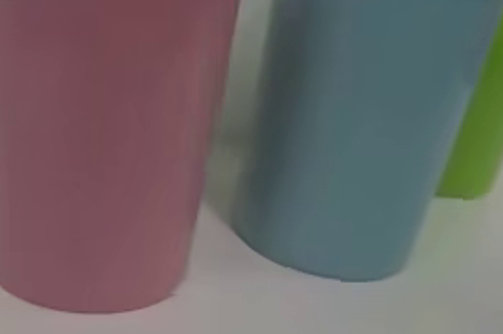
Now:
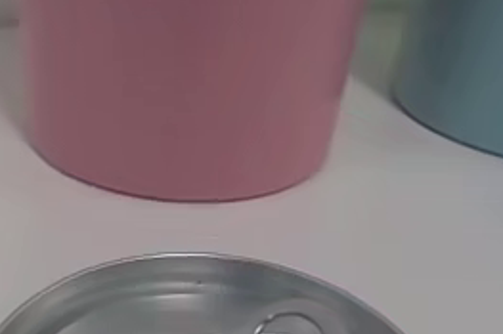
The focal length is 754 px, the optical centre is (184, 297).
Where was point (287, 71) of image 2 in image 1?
[154, 234]
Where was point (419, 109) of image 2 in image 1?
[248, 237]
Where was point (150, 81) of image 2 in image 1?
[69, 242]
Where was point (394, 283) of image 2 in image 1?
out of view
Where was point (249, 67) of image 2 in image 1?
[130, 234]
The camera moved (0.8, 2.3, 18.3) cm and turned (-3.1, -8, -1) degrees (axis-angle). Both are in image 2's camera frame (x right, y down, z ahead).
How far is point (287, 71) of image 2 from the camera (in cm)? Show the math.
In image 1: (154, 234)
Lens distortion: small
Without the rotation = (154, 234) rotated by (3.1, 8, 1) degrees = (261, 193)
Parallax in y = 193 − 71 = 122 px
Pixels from centre = 193 − 297 = -104 px
Depth = (focal length × move down − pixels from centre × move ahead) ÷ parallax = (754 × 2.3 − (-104) × 18.3) ÷ 122 = (1734.2 − (-1903.2)) ÷ 122 = 3637.4 ÷ 122 = 29.8 cm
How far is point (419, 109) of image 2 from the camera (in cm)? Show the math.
In image 1: (248, 237)
Lens distortion: small
Without the rotation = (248, 237) rotated by (3.1, 8, 1) degrees = (358, 196)
Parallax in y = 196 − 109 = 87 px
Pixels from centre = 196 − 297 = -101 px
Depth = (focal length × move down − pixels from centre × move ahead) ÷ parallax = (754 × 2.3 − (-101) × 18.3) ÷ 87 = (1734.2 − (-1848.3)) ÷ 87 = 3582.5 ÷ 87 = 41.2 cm
